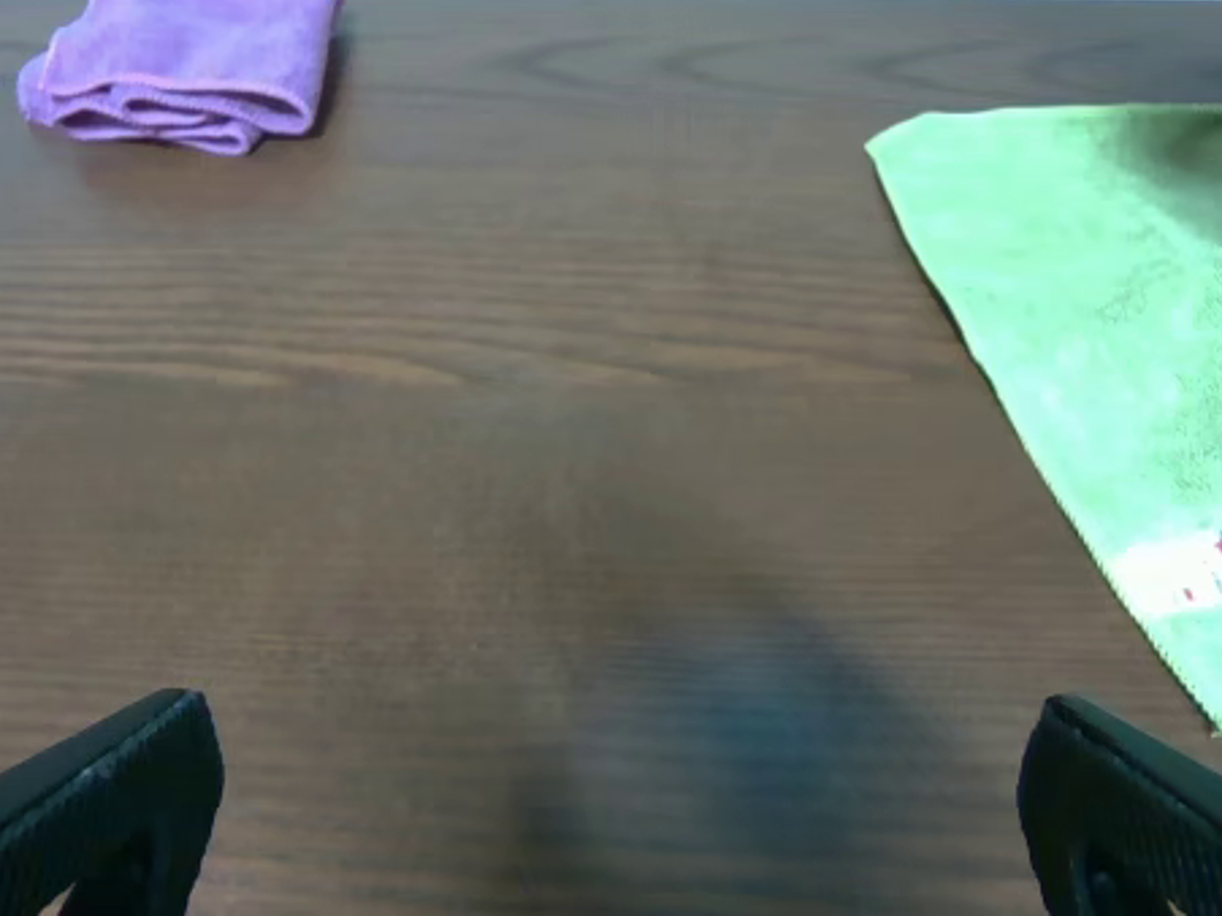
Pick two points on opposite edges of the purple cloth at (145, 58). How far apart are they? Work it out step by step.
Physical span ≈ 12.8 cm
Endpoints: (43, 52), (322, 69)
Span in pixels = √((322 - 43)² + (69 - 52)²) = 280 px
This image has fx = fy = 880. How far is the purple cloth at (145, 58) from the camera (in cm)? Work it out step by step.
Depth = focal length × physical span / span in pixels = 880 × 12.8 / 280 = 40.2 cm
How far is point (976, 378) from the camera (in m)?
0.32
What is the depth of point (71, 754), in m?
0.07
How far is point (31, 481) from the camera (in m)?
0.28
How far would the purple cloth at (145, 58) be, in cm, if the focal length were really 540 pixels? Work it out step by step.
Depth = focal length × physical span / span in pixels = 540 × 12.8 / 280 = 24.7 cm
